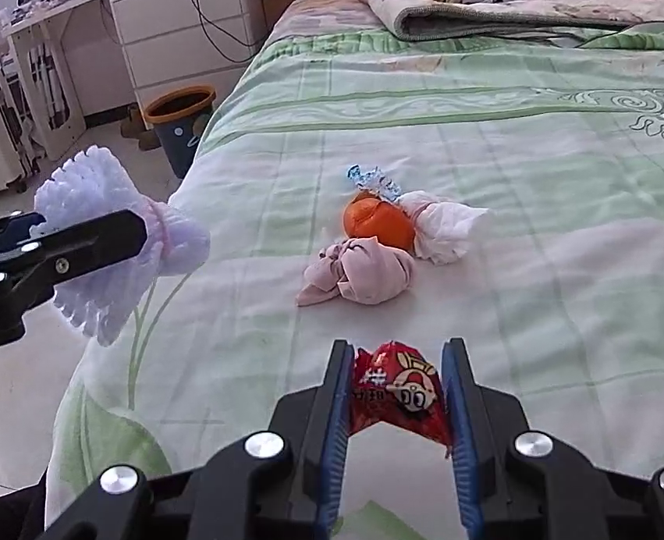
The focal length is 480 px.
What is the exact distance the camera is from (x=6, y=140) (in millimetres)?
1856

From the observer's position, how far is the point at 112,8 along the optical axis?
1658 mm

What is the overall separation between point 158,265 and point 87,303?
1.47 inches

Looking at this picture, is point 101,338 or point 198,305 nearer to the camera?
point 101,338

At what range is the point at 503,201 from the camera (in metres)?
0.385

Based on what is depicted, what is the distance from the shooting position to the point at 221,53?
1783mm

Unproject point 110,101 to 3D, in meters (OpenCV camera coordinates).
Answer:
(-1.266, -0.900, 2.359)

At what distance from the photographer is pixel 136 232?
0.587ft

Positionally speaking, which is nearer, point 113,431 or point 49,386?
point 113,431

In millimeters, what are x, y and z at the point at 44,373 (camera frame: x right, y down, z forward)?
(-781, 288, 1107)

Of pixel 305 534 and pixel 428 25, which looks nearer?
pixel 305 534

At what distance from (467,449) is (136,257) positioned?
154mm

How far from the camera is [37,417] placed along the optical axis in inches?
39.04

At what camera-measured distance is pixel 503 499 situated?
0.069 meters

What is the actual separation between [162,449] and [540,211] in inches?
12.97

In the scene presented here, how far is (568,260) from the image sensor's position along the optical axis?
312 mm

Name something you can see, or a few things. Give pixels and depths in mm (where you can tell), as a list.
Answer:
- white tissue [446, 225]: 324 mm
- pink rag [362, 271]: 294 mm
- red snack wrapper [396, 389]: 112 mm
- orange peel [377, 218]: 336 mm
- waste bin [179, 127]: 1554 mm
- candy wrapper [373, 180]

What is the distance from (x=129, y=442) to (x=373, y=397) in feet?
0.693
